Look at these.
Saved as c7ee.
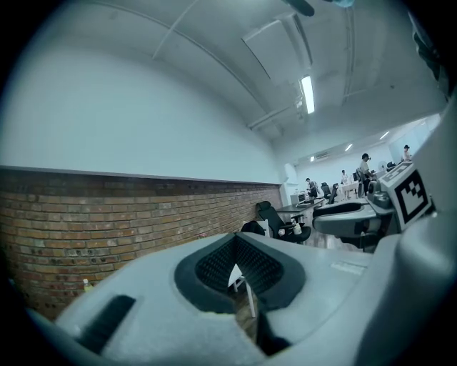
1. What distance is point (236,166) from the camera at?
About 157 centimetres.
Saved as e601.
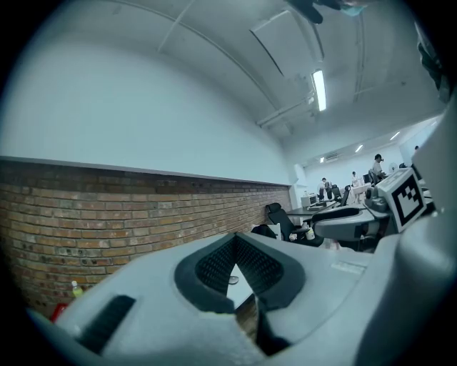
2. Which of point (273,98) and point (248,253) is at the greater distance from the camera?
Point (273,98).
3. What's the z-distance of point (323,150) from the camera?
About 258 centimetres.
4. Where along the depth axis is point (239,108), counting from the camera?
About 174 centimetres.
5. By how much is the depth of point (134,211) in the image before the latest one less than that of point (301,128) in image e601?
232 centimetres.
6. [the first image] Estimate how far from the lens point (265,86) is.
About 174 centimetres.
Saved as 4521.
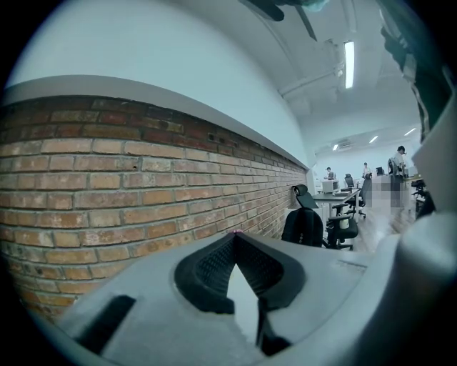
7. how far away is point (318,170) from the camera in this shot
About 477 centimetres.
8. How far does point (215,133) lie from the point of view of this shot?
About 57 centimetres.
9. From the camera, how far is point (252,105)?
About 66 centimetres.
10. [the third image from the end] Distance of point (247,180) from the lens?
About 172 centimetres.
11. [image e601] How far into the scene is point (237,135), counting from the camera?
About 146 centimetres.
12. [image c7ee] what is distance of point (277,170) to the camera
About 330 centimetres.
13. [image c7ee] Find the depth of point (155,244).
About 68 centimetres.
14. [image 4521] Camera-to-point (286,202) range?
About 120 centimetres.
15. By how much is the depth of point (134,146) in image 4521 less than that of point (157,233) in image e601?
34 centimetres.
